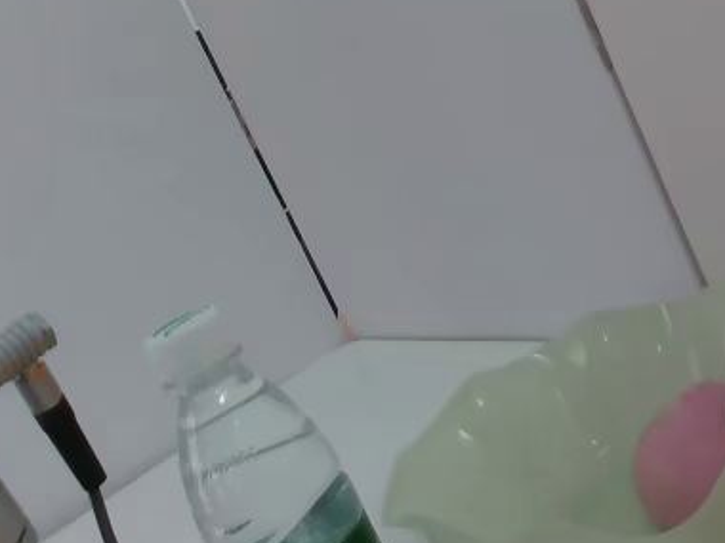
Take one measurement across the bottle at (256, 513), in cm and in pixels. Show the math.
Physical size ≈ 5.8 cm
Edges: (203, 541), (342, 470)
Size in the image = √((342 − 203)² + (541 − 470)²) = 156 px
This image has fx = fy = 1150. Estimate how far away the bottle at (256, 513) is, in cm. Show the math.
Distance from the camera = focal length × physical size / size in the image = 1150 × 5.8 / 156 = 42.8 cm
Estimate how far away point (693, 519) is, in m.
0.385
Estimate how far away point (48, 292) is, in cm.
87.9
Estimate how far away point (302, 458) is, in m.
0.427
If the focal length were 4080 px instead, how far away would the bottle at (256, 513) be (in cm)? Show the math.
Distance from the camera = focal length × physical size / size in the image = 4080 × 5.8 / 156 = 151.7 cm
